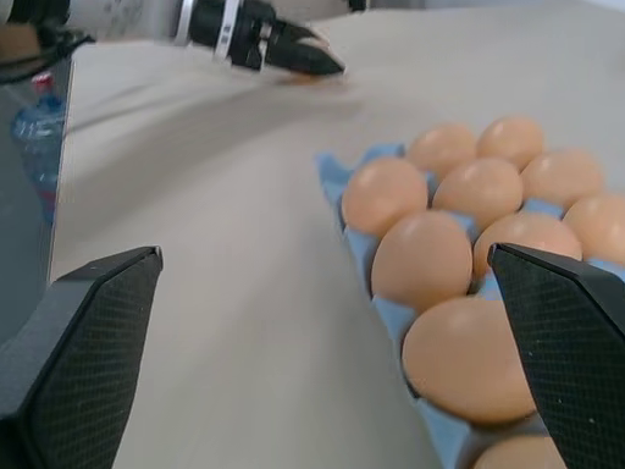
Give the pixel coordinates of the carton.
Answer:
(342, 178)

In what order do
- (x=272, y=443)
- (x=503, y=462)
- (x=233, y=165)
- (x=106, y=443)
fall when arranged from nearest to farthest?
(x=106, y=443) < (x=503, y=462) < (x=272, y=443) < (x=233, y=165)

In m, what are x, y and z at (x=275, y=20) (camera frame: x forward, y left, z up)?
(0.438, 0.034, 0.197)

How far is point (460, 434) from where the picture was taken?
0.15m

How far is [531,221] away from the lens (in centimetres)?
21.0

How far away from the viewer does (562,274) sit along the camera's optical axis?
8.0 cm

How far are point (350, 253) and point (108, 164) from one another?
203 millimetres

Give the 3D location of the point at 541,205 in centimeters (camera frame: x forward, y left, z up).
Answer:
(23.9, -11.2, 1.4)

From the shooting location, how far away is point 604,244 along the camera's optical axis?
0.21 metres

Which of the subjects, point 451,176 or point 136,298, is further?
point 451,176

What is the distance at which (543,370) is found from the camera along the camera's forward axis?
0.08 metres

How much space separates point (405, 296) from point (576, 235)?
0.09m

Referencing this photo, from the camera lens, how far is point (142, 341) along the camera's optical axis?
0.298ft

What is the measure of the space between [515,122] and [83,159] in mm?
305

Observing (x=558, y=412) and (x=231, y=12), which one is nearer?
(x=558, y=412)

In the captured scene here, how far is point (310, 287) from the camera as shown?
0.25 meters

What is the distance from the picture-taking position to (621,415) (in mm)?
65
